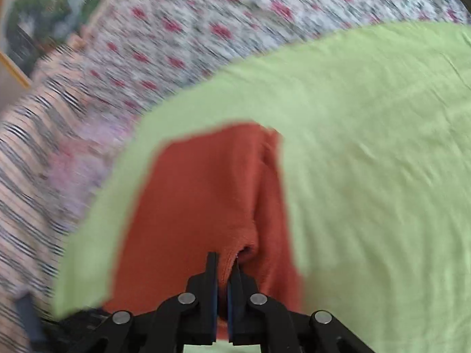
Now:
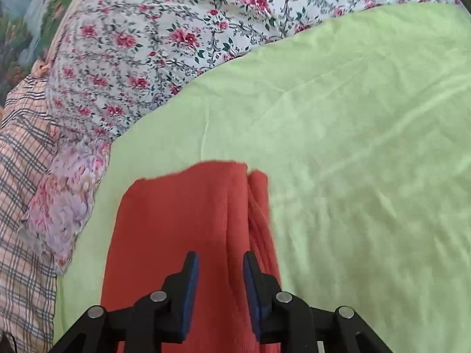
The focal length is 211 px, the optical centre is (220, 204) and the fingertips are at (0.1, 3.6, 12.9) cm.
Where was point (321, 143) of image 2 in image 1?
[325, 121]
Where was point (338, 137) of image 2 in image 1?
[339, 118]
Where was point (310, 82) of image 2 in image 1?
[321, 78]
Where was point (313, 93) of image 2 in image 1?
[322, 86]
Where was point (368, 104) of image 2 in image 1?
[363, 96]
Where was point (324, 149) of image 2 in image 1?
[326, 125]
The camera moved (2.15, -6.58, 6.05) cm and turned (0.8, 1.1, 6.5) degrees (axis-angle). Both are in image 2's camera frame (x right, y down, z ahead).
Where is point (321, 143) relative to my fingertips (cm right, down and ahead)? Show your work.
In image 1: (325, 121)
Lens distortion: too large to triangulate
Depth by eye ~ 19.5 cm
Right of the camera ~ 10.6 cm
Down from the camera ~ -6.3 cm
From the fingertips = (right, down, depth) - fingertips = (10.6, -6.3, 19.5) - (0.1, 3.6, 12.9) = (10.5, -9.9, 6.6) cm
If I closed now, would that point be between the fingertips? no
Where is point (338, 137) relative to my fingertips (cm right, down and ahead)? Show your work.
In image 1: (339, 118)
Lens distortion: too large to triangulate
Depth by eye ~ 18.3 cm
Right of the camera ~ 12.1 cm
Down from the camera ~ -6.9 cm
From the fingertips = (right, down, depth) - fingertips = (12.1, -6.9, 18.3) - (0.1, 3.6, 12.9) = (12.0, -10.5, 5.4) cm
If I closed now, would that point be between the fingertips? no
